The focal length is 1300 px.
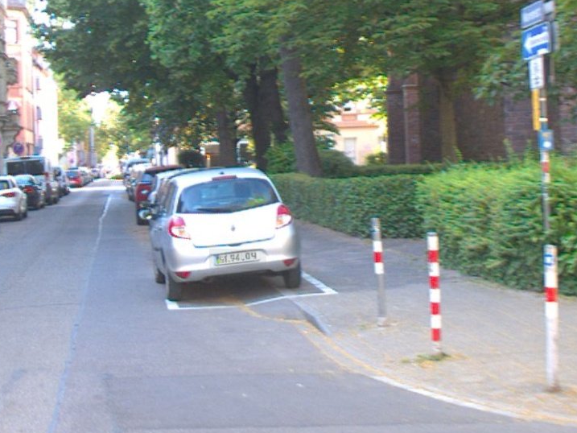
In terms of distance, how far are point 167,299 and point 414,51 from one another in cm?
982

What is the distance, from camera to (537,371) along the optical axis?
980cm

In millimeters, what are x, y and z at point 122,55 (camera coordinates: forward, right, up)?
(52775, -6785, 6243)

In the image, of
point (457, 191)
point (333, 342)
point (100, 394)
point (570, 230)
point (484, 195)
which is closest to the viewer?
point (100, 394)

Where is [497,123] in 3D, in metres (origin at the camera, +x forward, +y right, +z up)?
(41.65, 6.70, 2.84)

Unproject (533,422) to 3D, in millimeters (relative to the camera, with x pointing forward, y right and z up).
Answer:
(8163, 1517, -1208)

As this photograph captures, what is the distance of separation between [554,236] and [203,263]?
4332 mm

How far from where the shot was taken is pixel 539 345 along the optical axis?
10.7 meters

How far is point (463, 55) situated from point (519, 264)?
405 inches

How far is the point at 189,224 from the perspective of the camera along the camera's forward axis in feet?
51.6

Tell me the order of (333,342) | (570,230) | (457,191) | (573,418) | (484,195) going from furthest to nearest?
(457,191) > (484,195) > (570,230) > (333,342) > (573,418)

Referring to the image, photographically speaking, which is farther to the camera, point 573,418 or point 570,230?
point 570,230

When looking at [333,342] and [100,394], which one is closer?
[100,394]

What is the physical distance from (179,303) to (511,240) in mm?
3900

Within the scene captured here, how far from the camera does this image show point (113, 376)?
9.94 m

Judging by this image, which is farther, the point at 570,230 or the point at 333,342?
the point at 570,230

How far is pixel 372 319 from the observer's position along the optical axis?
41.5 ft

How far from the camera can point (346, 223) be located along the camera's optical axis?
987 inches

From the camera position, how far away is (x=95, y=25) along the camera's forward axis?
1778 inches

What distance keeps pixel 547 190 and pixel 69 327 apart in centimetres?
509

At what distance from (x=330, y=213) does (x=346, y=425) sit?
1881cm

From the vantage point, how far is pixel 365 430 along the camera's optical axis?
25.8 ft

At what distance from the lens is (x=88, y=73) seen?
2131 inches
